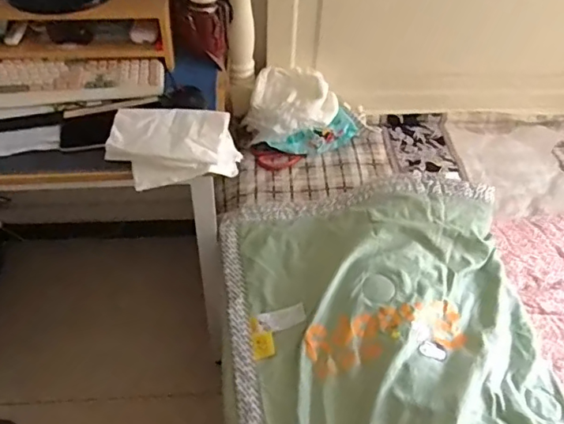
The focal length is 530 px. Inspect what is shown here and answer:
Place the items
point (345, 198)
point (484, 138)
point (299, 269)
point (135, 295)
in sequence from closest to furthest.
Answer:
point (299, 269) → point (345, 198) → point (484, 138) → point (135, 295)

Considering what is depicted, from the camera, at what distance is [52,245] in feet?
5.241

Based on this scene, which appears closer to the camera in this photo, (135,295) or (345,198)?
(345,198)

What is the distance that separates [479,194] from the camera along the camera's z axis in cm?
104.5

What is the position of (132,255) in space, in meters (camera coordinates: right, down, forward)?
(-0.484, 0.142, 1.697)

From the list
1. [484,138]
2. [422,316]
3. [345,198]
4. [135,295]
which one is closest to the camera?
[422,316]

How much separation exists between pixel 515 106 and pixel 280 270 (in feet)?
2.681

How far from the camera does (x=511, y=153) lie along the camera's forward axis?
1.280m

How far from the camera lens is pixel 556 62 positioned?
129.6cm

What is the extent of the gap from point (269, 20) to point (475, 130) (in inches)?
23.52

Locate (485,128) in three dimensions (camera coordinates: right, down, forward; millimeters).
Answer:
(527, -216, 1360)

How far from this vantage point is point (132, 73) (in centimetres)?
102.1

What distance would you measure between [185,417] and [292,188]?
632 mm

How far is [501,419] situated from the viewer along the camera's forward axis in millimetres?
730

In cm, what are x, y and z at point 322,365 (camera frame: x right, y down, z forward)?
(6.4, 24.0, 82.4)

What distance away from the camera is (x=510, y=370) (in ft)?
2.700

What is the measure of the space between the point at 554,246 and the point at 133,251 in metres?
1.212

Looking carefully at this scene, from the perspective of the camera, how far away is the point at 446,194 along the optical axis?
3.387ft

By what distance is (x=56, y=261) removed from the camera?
1.601m

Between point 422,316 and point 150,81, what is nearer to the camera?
point 422,316

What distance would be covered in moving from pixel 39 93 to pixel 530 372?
38.36 inches

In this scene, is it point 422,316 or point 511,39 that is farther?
point 511,39

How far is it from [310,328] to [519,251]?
0.495 m
